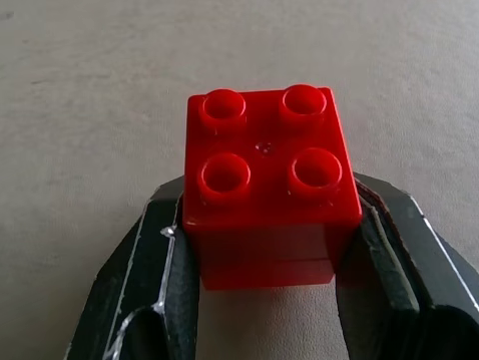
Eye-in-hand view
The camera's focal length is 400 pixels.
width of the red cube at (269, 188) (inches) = 1.2
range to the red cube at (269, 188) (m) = 0.072
